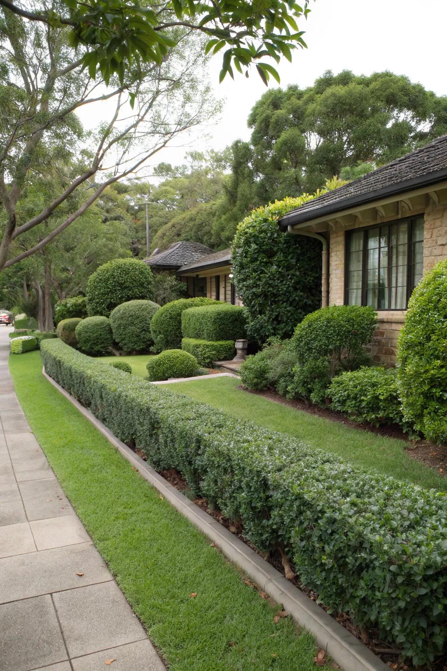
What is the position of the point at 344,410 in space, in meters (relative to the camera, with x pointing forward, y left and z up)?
(7.34, -1.94, -1.21)

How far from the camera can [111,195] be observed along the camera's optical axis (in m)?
44.0

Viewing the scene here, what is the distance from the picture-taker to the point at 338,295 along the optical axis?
1004cm

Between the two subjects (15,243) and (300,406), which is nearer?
(300,406)

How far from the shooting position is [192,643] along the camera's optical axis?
108 inches

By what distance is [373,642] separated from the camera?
2.58 m

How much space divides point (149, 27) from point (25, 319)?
39.5 meters

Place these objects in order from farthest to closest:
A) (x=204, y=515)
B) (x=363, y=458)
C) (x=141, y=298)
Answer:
1. (x=141, y=298)
2. (x=363, y=458)
3. (x=204, y=515)

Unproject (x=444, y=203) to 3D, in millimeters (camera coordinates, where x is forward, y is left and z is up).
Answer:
(7406, -3582, 2136)

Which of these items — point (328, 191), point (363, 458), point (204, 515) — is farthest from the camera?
point (328, 191)

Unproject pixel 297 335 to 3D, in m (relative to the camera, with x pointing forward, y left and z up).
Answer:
(8.37, -1.36, 0.00)

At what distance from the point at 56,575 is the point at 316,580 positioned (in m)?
2.09

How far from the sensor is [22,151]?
12086 mm

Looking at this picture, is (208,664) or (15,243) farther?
(15,243)

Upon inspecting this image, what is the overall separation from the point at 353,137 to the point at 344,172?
5277 millimetres

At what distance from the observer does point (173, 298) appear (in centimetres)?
2219

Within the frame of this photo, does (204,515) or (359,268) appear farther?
(359,268)

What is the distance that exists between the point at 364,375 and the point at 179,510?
3.85m

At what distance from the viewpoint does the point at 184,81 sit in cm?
1559

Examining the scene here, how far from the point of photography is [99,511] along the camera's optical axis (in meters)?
4.61

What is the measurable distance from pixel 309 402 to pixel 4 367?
14425 millimetres

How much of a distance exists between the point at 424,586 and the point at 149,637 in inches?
67.5

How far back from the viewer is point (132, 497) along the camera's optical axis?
16.0ft
